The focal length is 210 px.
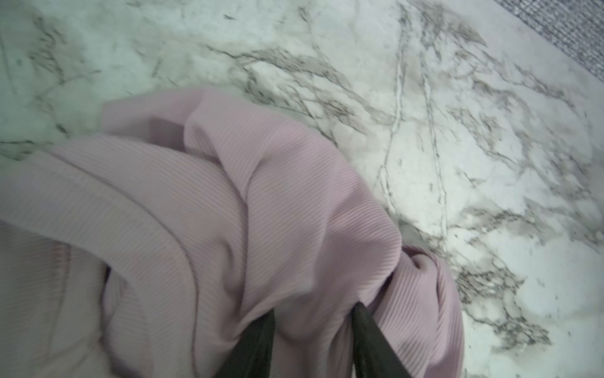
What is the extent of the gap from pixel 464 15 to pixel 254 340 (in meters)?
0.324

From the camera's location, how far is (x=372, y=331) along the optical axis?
2.94 inches

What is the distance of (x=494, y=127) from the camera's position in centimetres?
21.0

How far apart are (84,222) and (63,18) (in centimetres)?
11.9

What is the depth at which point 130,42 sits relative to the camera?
130mm

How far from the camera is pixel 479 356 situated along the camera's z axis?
16.7 cm

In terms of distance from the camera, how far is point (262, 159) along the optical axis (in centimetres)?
9.7

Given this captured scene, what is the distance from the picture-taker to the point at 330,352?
9.0 centimetres

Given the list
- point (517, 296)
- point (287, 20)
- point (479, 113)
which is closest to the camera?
point (287, 20)

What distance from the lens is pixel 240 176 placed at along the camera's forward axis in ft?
0.309

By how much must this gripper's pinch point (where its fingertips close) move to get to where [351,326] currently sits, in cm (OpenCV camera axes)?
(1.7, -0.1, -0.9)

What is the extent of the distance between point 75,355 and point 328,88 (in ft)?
0.660

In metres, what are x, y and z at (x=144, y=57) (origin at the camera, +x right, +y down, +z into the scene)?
(-0.103, -0.079, 0.131)

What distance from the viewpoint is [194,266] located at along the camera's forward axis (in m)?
0.095

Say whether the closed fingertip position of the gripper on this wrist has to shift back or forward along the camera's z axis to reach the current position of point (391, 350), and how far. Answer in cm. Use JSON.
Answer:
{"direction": "back", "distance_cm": 2.7}

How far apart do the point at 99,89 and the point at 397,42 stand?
22.4 cm

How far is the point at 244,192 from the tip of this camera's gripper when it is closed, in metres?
0.059

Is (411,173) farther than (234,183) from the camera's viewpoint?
Yes

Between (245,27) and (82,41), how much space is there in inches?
3.74

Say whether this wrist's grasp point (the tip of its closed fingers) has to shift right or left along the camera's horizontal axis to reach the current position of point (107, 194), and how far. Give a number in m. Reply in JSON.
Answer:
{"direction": "left", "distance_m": 0.088}

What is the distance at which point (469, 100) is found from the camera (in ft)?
0.673

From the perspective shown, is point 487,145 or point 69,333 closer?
point 69,333

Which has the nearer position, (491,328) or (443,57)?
(491,328)

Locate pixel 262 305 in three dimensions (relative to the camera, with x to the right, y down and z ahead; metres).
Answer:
(-0.019, 0.042, 0.086)

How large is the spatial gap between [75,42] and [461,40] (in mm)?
311

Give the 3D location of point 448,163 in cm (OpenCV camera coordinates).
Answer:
(12.2, -2.6, 18.6)

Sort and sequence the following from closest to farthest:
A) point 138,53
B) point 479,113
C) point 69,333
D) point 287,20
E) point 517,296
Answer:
point 69,333 < point 138,53 < point 287,20 < point 517,296 < point 479,113
